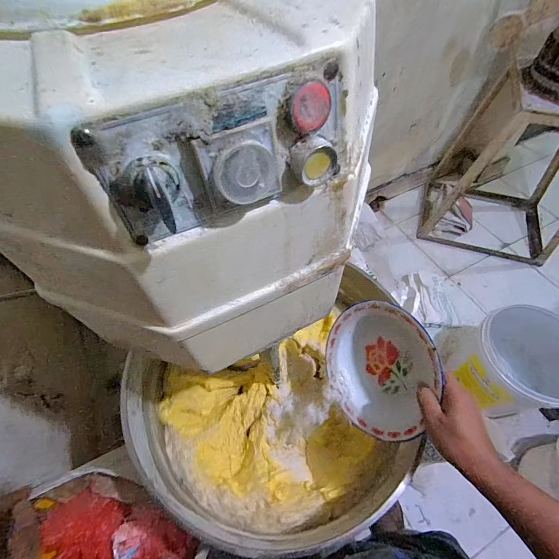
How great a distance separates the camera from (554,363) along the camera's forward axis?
105.5 centimetres

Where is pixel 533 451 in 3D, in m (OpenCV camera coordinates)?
(0.887, 0.600, 1.078)

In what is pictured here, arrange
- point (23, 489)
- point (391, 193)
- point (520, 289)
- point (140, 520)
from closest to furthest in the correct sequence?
point (140, 520), point (23, 489), point (520, 289), point (391, 193)

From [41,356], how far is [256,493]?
775 mm

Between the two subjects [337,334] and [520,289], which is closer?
[337,334]

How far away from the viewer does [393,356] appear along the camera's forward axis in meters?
0.450

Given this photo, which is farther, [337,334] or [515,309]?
[515,309]

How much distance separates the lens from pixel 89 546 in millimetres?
523

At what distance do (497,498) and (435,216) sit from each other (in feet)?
5.425

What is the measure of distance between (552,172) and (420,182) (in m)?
0.709

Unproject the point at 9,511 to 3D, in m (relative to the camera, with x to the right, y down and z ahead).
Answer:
(-0.614, 0.527, 0.701)

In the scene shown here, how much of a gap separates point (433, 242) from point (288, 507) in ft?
5.156

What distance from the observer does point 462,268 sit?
1.615 meters

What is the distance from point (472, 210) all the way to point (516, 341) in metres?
0.936

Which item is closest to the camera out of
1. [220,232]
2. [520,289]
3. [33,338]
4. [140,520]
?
[220,232]

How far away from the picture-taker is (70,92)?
145 millimetres

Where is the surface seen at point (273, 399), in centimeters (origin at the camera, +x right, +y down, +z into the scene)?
(-1.3, 23.8, 61.1)

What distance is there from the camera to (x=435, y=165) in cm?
191.1

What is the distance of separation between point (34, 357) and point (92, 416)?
11.05 inches

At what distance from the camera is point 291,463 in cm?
57.7

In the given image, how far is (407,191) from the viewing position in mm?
1899

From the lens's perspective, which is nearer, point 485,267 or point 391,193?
point 485,267

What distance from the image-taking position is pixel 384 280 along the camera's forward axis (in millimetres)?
1569
